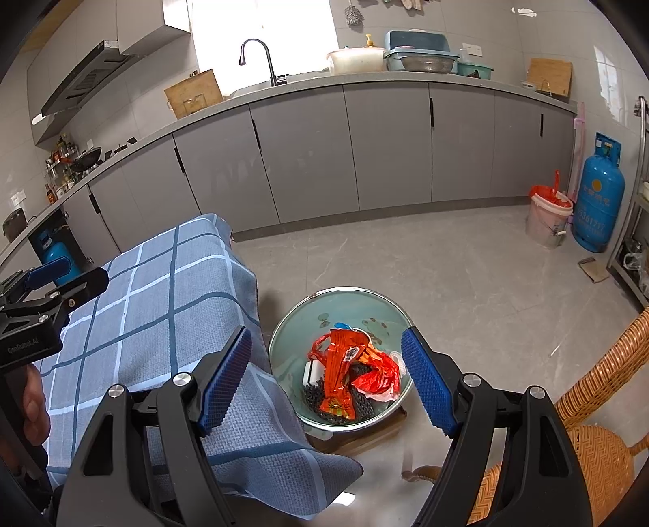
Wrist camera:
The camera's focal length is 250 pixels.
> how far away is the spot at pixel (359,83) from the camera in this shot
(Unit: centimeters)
Approx. 87 cm
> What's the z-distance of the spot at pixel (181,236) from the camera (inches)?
Approx. 19 in
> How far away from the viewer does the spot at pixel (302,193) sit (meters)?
Approx. 1.21 m
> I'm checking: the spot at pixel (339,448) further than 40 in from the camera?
Nope
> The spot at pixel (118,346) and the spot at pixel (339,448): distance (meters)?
Approx. 0.44 m
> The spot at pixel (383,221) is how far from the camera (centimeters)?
Approx. 130 cm
